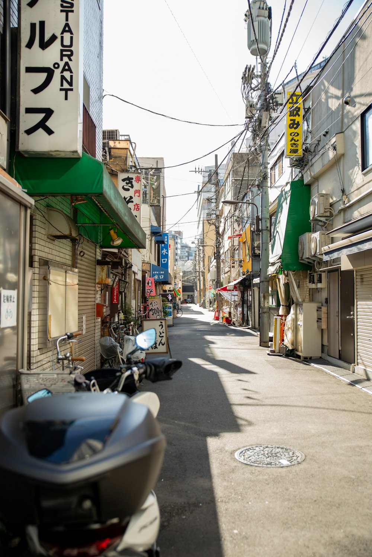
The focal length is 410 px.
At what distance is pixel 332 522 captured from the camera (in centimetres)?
341

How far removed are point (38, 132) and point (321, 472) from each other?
208 inches

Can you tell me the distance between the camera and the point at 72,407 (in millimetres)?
2064

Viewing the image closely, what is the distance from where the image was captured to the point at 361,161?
30.8 ft

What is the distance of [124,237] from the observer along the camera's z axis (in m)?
11.3

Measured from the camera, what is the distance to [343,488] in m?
4.03

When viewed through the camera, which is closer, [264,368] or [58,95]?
[58,95]

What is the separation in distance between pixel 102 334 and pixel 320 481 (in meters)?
8.68

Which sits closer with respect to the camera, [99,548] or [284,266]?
[99,548]

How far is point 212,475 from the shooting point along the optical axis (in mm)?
4410

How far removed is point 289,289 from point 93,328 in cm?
778

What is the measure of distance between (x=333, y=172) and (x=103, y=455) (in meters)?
11.2

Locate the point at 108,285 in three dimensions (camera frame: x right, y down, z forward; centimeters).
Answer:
(-242, 21, 1282)

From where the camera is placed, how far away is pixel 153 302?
63.5 feet

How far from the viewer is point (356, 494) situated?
3.90 meters

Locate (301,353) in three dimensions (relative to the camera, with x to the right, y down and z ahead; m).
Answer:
(3.53, 2.30, 12.59)

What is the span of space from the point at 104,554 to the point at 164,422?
4542 millimetres

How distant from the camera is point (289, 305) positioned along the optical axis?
49.5ft

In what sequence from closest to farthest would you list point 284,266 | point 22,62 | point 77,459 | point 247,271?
1. point 77,459
2. point 22,62
3. point 284,266
4. point 247,271

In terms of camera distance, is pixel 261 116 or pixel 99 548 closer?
pixel 99 548

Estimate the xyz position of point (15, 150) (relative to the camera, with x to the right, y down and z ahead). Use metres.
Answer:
(-2.22, -1.67, 5.35)

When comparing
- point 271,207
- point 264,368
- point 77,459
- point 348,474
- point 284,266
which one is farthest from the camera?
point 271,207

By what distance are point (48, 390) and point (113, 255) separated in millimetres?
10342
